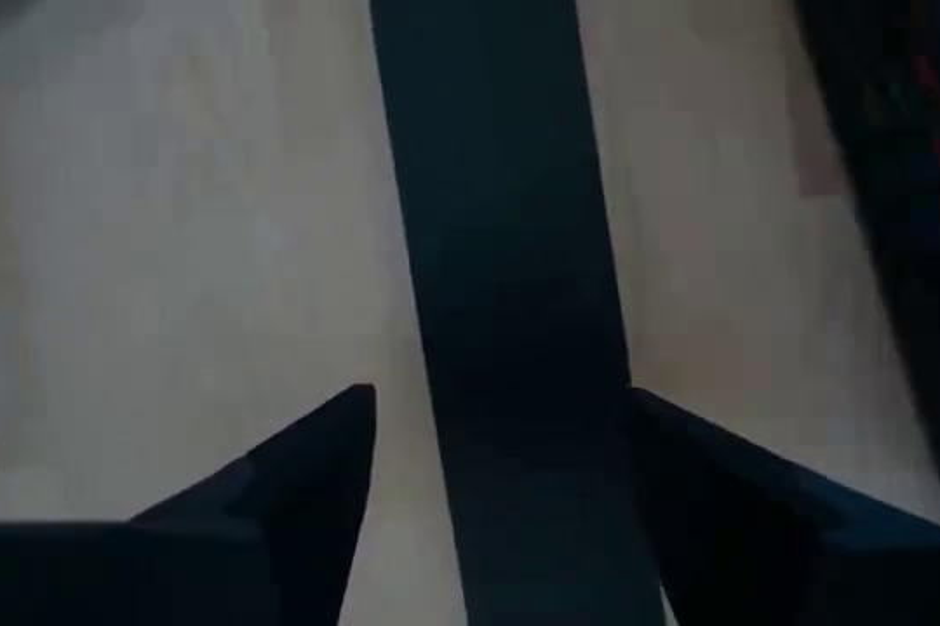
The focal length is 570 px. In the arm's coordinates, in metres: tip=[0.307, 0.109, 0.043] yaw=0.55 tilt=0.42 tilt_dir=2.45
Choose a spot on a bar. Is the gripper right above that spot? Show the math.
Bar: at (498, 280)
Where the gripper would land: (501, 390)
Error right in the image ≈ -0.001 m
Error up in the image ≈ 0.029 m
Image right, in the arm's axes = (cos(yaw), sin(yaw)) = (cos(0.55), sin(0.55)) = (0.853, 0.523)
Image up, in the arm's axes = (-sin(yaw), cos(yaw)) = (-0.523, 0.853)
Move = error right * image right + error up * image up = -0.001 * (0.853, 0.523) + 0.029 * (-0.523, 0.853) = (-0.016, 0.024) m
New position = tip + move = (0.307, 0.109) + (-0.016, 0.024) = (0.291, 0.133) m
Length of the move = sqrt((-0.016)^2 + 0.024^2) = 0.029 m
Lined up (within 0.02 m)? 0.029 >= 0.02, so no
